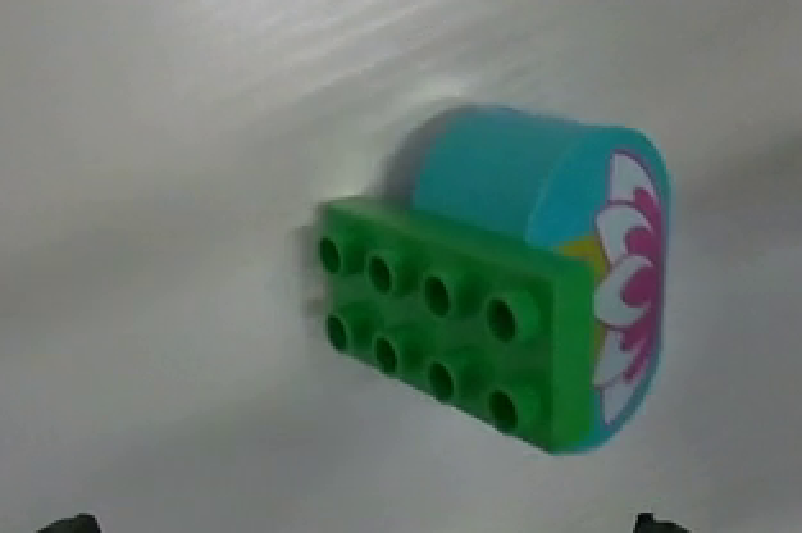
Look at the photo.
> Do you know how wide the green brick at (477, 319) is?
Just about 0.032 meters.
